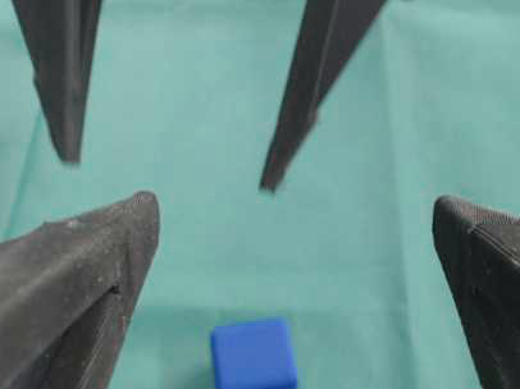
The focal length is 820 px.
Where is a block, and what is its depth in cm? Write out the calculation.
Location: (252, 369)
Endpoints: (214, 376), (295, 364)
Span in pixels = √((295 - 214)² + (376 - 364)²) = 82 px
Actual span ≈ 3.9 cm
Distance from the camera = focal length × actual span / span in pixels = 820 × 3.9 / 82 = 39.0 cm
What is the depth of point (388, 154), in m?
0.530
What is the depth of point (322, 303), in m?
0.461
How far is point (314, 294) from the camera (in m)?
0.464
